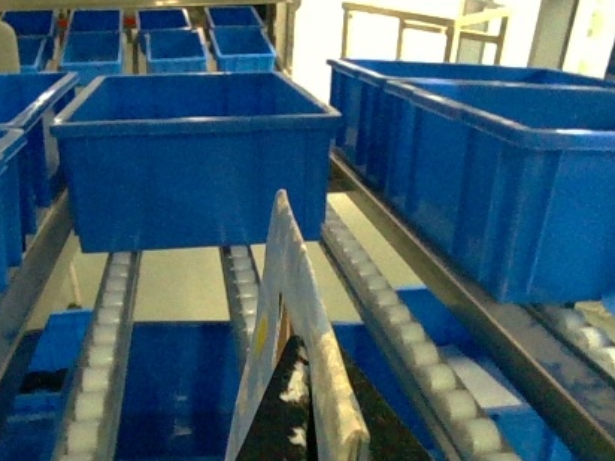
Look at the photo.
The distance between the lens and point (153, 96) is 100.7 cm.
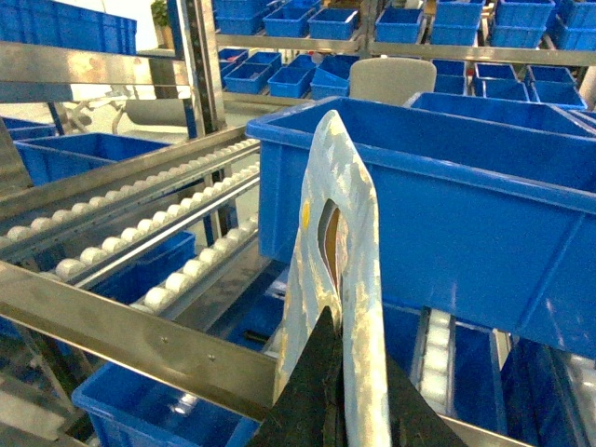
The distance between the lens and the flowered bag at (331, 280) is 10.8 cm.
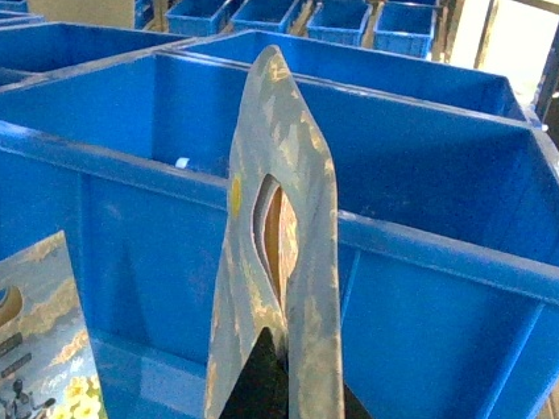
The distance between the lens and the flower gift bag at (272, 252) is 11.9 cm.
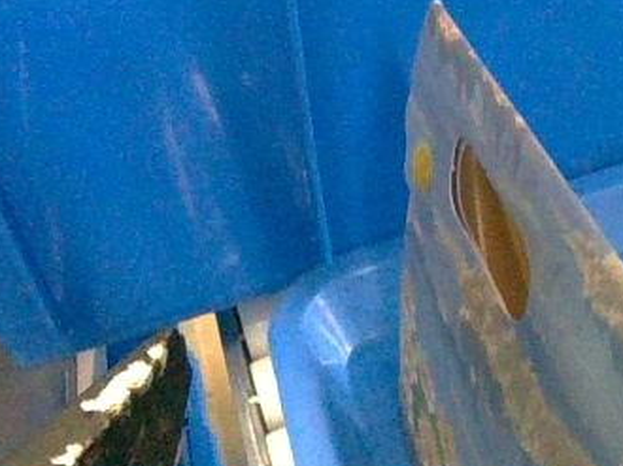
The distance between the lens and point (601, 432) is 11.2 cm.
